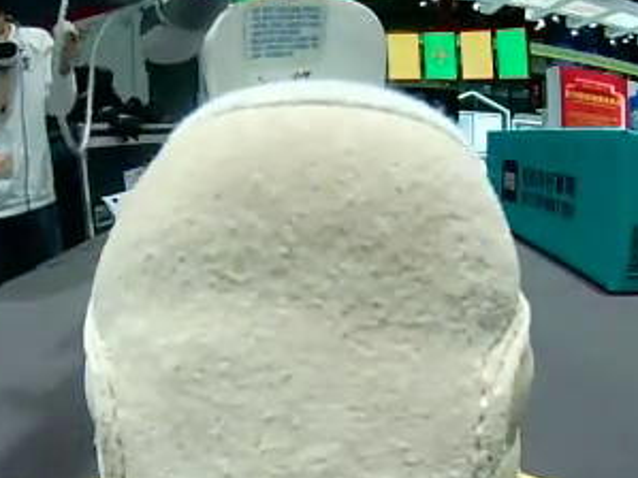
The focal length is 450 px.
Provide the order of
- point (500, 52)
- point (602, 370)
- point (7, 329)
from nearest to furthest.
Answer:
1. point (602, 370)
2. point (7, 329)
3. point (500, 52)

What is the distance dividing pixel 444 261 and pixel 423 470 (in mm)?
29

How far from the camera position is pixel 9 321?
1.034 feet

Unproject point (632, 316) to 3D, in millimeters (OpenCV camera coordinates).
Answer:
(237, 49, 279)

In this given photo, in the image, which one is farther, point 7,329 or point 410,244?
point 7,329

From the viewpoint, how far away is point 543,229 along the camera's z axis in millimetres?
467

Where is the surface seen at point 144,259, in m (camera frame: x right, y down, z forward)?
(-0.026, 0.002, 0.063)

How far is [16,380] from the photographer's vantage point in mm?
219

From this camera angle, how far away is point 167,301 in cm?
6.1

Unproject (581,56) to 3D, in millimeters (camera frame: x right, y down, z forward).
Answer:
(3914, -2934, 5665)

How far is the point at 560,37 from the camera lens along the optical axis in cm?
566.6

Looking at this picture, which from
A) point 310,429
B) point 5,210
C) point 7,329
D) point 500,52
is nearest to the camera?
point 310,429

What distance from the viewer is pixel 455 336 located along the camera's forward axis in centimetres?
6.0

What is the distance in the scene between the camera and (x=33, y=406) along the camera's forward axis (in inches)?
7.55

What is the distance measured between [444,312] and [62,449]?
182mm

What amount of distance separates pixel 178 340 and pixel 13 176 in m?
1.45

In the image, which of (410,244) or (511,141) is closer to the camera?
(410,244)

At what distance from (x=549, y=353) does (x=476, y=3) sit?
6.83m

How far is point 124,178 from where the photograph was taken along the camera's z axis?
7.061 feet

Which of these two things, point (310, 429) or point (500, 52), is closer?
point (310, 429)

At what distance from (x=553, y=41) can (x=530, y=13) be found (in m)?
0.54

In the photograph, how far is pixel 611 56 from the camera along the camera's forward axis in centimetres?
558.8

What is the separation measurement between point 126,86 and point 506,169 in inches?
187.76
